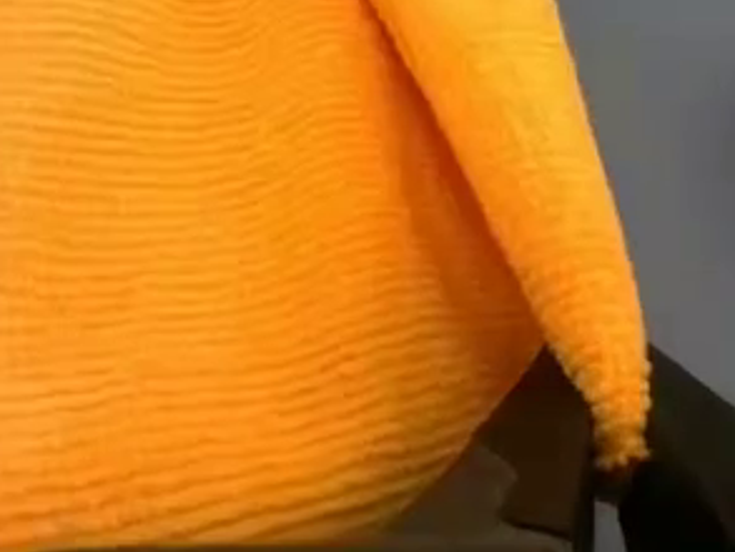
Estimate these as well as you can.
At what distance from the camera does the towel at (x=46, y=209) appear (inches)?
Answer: about 4.5 in
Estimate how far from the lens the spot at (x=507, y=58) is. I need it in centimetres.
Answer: about 11.3 cm
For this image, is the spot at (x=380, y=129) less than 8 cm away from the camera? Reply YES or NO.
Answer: NO
